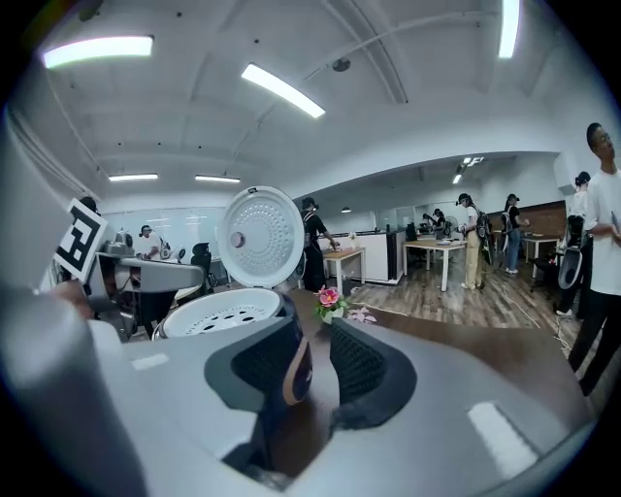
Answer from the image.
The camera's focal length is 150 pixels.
Q: Relative to the spot at (426, 145), how far back does the spot at (186, 242) sit?
A: Just about 6.7ft.
Q: Distance of the spot at (223, 279) relative to the spot at (197, 218)?
A: About 7.1ft apart.
Q: Which is nearer to us in this shot, the spot at (417, 129) or the spot at (259, 238)?
A: Looks like the spot at (259, 238).
Q: Estimate the distance from the camera to the spot at (197, 218).
A: Approximately 13.2ft.
Q: If I'm looking through this camera, how far away is the spot at (219, 263)?
A: 13.3ft from the camera.
